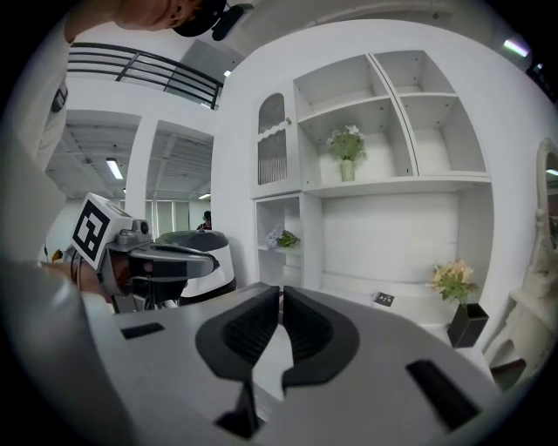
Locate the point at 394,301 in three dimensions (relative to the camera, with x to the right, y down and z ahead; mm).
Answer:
(501, 348, 425)

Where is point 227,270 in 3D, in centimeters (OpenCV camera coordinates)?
(-42.3, 36.7, 95.4)

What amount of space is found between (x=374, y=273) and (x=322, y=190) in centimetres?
49.6

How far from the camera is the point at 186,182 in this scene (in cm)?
388.7

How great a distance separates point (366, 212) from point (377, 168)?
224mm

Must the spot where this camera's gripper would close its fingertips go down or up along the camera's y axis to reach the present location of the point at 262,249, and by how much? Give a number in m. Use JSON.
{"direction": "down", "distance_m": 0.080}

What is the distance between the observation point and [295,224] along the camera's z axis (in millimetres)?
817

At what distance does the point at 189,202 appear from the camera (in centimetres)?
579.4

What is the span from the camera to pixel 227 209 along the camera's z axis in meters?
1.328

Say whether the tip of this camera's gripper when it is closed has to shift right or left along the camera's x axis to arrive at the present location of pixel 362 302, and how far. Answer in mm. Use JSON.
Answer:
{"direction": "right", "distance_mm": 382}

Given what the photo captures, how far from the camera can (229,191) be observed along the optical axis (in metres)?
1.287

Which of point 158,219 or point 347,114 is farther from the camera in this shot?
point 158,219

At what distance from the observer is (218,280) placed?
0.877 m

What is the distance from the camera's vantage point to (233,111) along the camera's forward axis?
1274mm

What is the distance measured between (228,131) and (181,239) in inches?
51.48

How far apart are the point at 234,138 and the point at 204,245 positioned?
114.3 centimetres

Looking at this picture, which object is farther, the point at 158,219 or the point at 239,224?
the point at 158,219

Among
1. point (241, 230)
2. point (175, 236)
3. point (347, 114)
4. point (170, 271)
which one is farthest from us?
point (241, 230)

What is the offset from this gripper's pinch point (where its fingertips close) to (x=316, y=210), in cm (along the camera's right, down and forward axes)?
(17.5, -11.7, 52.3)

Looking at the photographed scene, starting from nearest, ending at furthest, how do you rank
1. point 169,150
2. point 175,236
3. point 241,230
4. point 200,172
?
point 175,236 → point 241,230 → point 169,150 → point 200,172

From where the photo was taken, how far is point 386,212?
1.717 ft

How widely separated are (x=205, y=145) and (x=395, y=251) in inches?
119.47

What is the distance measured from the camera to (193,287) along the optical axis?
28.58 inches

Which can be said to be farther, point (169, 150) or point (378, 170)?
point (169, 150)

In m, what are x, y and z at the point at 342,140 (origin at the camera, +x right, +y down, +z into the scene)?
(0.266, -0.364, 0.494)

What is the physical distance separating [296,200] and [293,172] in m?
0.168

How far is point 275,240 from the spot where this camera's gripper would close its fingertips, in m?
0.519
